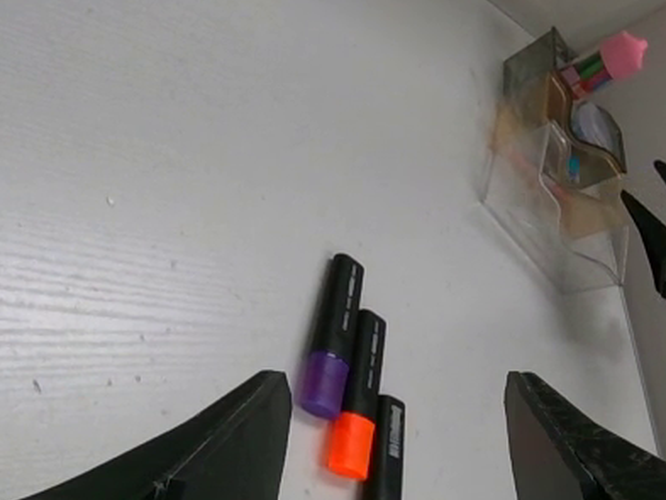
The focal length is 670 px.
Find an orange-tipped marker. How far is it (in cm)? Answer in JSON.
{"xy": [355, 427], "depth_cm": 38.0}
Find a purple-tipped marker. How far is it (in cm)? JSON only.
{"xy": [336, 319], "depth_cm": 39.1}
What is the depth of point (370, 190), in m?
0.472
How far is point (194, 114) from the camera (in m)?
0.365
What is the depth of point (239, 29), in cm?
41.0
